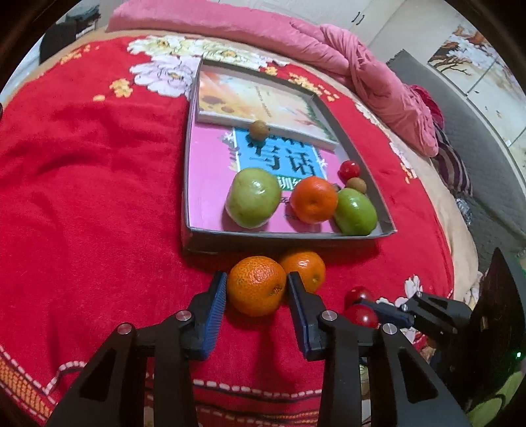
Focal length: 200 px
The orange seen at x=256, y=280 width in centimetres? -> 3.3
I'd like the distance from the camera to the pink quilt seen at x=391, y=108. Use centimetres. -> 51.8
